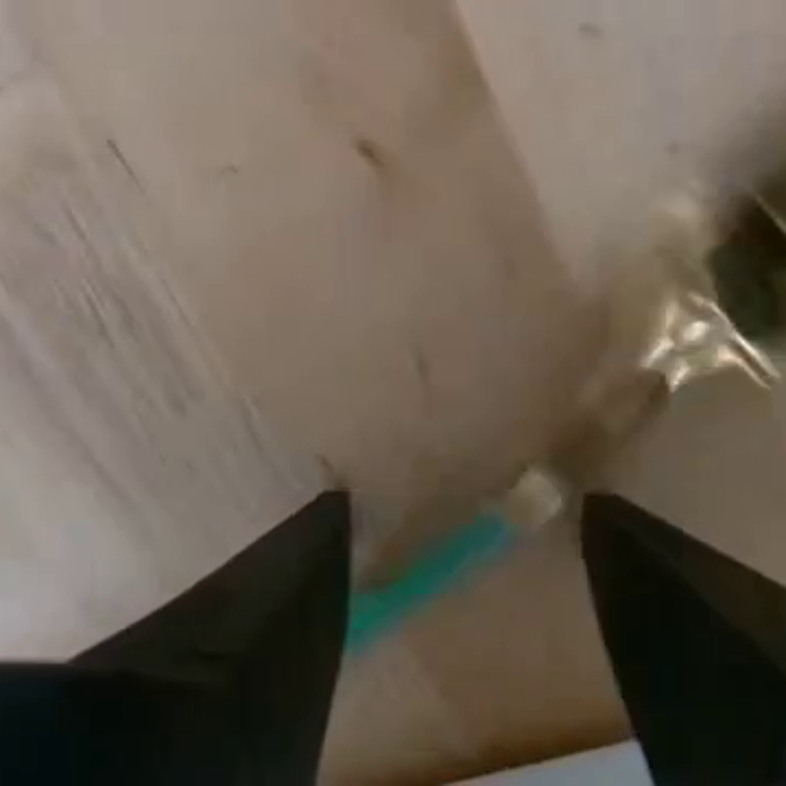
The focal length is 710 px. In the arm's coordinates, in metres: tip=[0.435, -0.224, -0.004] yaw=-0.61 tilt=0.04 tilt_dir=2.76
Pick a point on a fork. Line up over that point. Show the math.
Fork: at (691, 348)
Going straight down, the gripper lands at: (475, 519)
Error right in the picture ≈ 0.029 m
Error up in the picture ≈ 0.027 m
Picture right, in the arm's axes = (cos(yaw), sin(yaw)) = (cos(-0.61), sin(-0.61)) = (0.820, -0.573)
Picture up, in the arm's axes = (-sin(yaw), cos(yaw)) = (0.573, 0.820)
Move = error right * picture right + error up * picture up = 0.029 * (0.820, -0.573) + 0.027 * (0.573, 0.820) = (0.039, 0.006) m
New position = tip + move = (0.435, -0.224) + (0.039, 0.006) = (0.474, -0.218) m
Distance to move = sqrt(0.039^2 + 0.006^2) = 0.039 m
Lined up before moving (within 0.02 m)? 0.039 >= 0.02, so no
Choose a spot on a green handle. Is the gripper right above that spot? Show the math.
Green handle: at (426, 579)
Going straight down, the gripper lands at: (475, 519)
Error right in the picture ≈ -0.007 m
Error up in the picture ≈ -0.012 m
Picture right, in the arm's axes = (cos(yaw), sin(yaw)) = (cos(-0.61), sin(-0.61)) = (0.820, -0.573)
Picture up, in the arm's axes = (-sin(yaw), cos(yaw)) = (0.573, 0.820)
Move = error right * picture right + error up * picture up = -0.007 * (0.820, -0.573) + (-0.012) * (0.573, 0.820) = (-0.013, -0.006) m
New position = tip + move = (0.435, -0.224) + (-0.013, -0.006) = (0.422, -0.230) m
Distance to move = sqrt((-0.013)^2 + (-0.006)^2) = 0.014 m
Lined up (within 0.02 m)? 0.014 < 0.02, so yes
